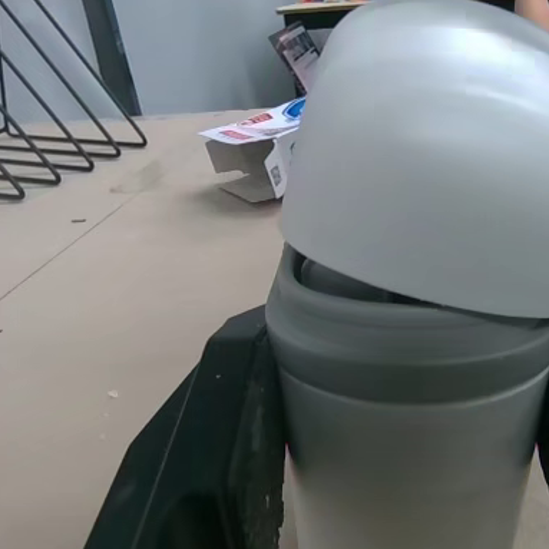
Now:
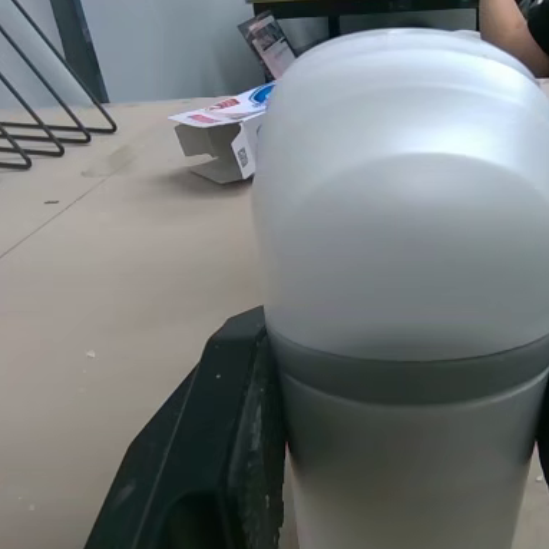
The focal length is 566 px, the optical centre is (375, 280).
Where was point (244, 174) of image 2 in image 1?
[277, 193]
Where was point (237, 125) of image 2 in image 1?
[270, 141]
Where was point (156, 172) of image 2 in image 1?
[186, 189]
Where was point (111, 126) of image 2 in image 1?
[141, 140]
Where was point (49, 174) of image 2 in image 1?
[78, 190]
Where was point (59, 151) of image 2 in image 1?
[88, 166]
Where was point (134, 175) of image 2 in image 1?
[163, 192]
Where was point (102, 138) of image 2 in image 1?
[132, 152]
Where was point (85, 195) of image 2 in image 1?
[113, 213]
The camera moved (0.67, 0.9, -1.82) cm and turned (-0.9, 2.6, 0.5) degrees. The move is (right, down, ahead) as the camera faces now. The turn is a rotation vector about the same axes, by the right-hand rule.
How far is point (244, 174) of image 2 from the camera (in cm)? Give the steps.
Match in image 1: (277, 193)
Lens distortion: small
Without the rotation = (277, 193) rotated by (0.9, -2.6, -0.5) degrees = (249, 184)
Disparity in y = 184 − 174 = 10 px
Pixels from centre = 184 − 280 = -96 px
Depth = (focal length × move down − pixels from centre × move ahead) / disparity = (566 × 0.9 − (-96) × (-1.82)) / 10 = (509.4 − 174.72) / 10 = 334.68 / 10 = 33.5 cm
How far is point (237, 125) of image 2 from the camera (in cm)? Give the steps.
Match in image 1: (270, 141)
Lens distortion: small
Without the rotation = (270, 141) rotated by (0.9, -2.6, -0.5) degrees = (241, 131)
Disparity in y = 131 − 125 = 6 px, too small to triangulate
Depth by eye ≈ 32.6 cm
